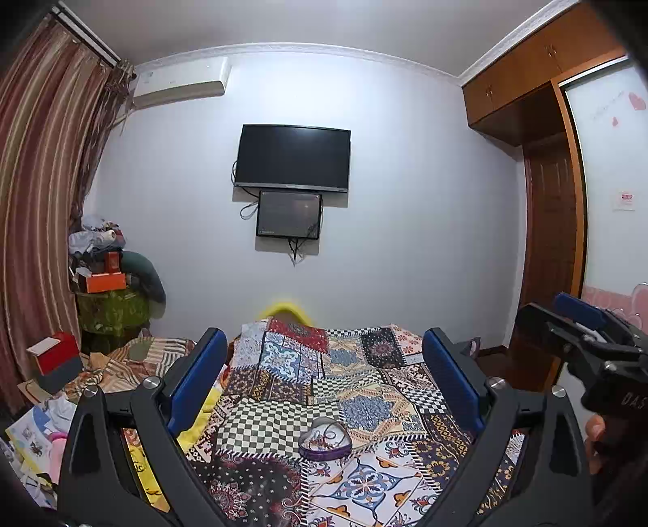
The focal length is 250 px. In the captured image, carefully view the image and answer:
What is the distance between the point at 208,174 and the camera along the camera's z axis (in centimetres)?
148.9

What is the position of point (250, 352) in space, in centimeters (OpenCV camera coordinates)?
(-23.6, 29.1, 73.4)

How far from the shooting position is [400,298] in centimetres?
171.9

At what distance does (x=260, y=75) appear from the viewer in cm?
144.2

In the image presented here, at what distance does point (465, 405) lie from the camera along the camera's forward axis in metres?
0.077

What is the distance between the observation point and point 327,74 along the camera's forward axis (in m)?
1.493

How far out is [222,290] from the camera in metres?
1.576

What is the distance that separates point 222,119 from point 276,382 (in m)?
1.688

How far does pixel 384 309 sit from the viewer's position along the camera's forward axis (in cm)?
171.5

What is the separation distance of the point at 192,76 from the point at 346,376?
82.38 inches

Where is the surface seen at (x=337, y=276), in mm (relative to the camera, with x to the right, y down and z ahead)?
(85, 102, 1653)

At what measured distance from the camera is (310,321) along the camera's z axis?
1666mm

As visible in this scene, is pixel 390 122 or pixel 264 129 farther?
pixel 390 122

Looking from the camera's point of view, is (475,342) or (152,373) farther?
(475,342)

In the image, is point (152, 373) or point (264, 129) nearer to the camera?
point (152, 373)

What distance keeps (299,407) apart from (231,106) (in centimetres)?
183.7

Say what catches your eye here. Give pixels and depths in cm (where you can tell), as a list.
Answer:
- patchwork bedspread (365, 389): 59.0 cm
- wooden wardrobe (551, 251)
- purple heart-shaped jewelry box (324, 440): 38.8 cm
- TV (293, 159): 147.3 cm

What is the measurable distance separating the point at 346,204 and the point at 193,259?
3.617 ft
